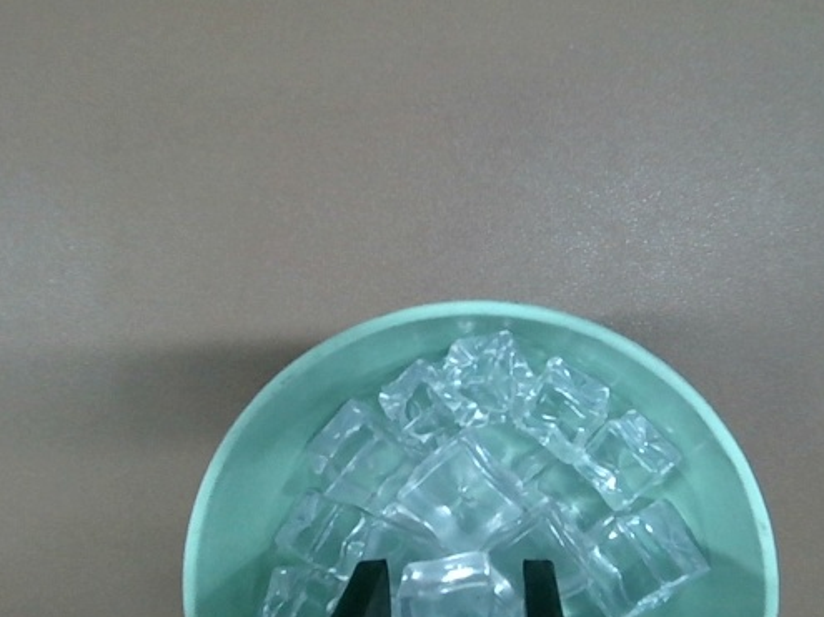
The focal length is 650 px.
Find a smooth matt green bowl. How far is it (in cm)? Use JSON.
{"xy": [723, 612], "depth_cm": 15.2}
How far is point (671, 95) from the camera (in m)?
0.187
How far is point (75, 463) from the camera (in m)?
0.199
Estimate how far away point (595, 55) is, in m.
0.187
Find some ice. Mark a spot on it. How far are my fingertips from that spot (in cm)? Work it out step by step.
Where the fingertips would meet: at (454, 596), depth ~ 16.4 cm
Ice: at (628, 459), depth ~ 16.3 cm
Ahead = object depth - fingertip depth = 16.3 - 16.4 = -0.1 cm
Right of the fingertips ~ 4.4 cm
Down from the fingertips ~ -3.5 cm
Distance = sqrt(ahead**2 + right**2 + down**2) = sqrt((-0.1)**2 + 4.4**2 + (-3.5)**2) = 5.6 cm
